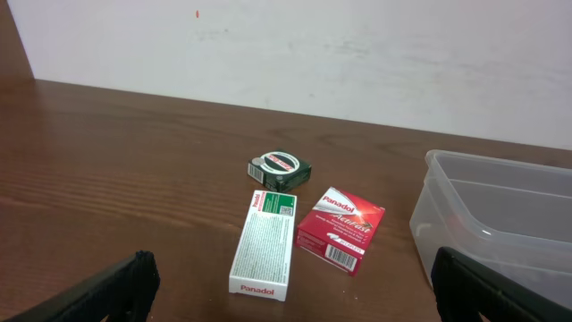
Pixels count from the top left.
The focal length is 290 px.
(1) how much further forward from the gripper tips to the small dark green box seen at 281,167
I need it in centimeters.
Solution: 27.4 centimeters
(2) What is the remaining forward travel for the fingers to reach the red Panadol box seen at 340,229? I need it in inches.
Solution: 6.6 inches
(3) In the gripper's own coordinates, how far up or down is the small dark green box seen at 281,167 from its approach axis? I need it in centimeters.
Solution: down 10.5 centimeters
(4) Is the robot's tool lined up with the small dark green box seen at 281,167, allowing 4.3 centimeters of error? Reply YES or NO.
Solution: NO
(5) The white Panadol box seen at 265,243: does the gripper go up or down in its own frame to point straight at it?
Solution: down
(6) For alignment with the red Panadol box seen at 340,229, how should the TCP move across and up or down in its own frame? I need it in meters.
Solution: right 0.054 meters / down 0.122 meters
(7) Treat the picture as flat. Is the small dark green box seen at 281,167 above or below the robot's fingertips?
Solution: above
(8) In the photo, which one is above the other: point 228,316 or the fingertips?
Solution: the fingertips
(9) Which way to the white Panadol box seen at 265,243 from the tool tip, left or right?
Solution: left
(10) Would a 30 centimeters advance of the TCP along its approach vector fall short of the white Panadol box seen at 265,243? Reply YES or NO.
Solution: NO
